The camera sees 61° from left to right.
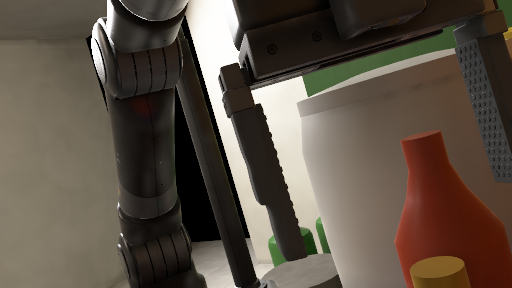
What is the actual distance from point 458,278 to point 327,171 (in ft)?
1.22

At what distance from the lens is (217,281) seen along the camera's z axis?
12.092 ft

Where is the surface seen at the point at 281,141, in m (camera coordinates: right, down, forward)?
(0.200, -0.020, 3.413)

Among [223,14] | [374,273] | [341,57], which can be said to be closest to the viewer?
[341,57]

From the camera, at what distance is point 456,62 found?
1.576 feet

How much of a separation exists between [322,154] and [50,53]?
457.9 centimetres

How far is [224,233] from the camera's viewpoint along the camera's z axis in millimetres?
965

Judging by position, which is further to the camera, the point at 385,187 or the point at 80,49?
the point at 80,49

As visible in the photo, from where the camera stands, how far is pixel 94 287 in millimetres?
4347

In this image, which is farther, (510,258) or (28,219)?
(28,219)

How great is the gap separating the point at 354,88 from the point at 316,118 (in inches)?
3.00

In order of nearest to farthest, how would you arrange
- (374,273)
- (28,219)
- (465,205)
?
1. (465,205)
2. (374,273)
3. (28,219)

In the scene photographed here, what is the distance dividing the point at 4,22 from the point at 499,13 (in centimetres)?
430.1

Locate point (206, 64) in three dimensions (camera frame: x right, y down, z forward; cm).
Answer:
(-42.2, -67.8, 371.7)

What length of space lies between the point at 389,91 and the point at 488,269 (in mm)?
269

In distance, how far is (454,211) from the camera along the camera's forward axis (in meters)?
0.27

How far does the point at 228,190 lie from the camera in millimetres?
969

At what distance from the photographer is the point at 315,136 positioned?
575 millimetres

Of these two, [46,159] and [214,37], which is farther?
[46,159]

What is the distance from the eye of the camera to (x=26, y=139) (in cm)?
412.4

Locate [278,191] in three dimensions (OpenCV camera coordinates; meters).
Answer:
(0.010, 0.022, 0.200)

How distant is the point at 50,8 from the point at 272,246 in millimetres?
2796

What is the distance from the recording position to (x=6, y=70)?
4.11 meters
